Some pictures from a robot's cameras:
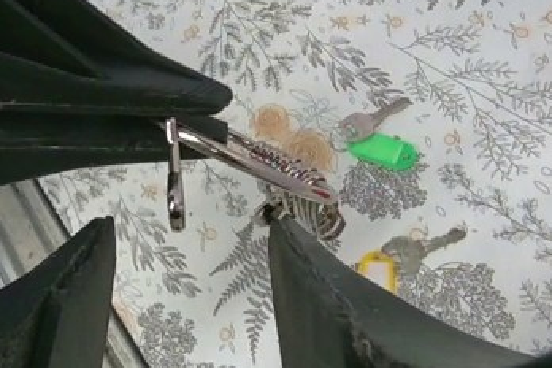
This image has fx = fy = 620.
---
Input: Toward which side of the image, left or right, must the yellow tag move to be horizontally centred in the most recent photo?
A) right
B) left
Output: B
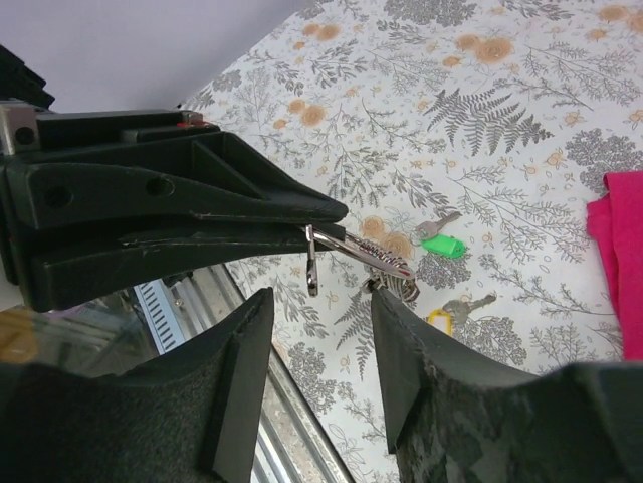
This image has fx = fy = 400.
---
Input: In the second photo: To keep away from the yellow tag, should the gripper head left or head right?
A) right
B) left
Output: B
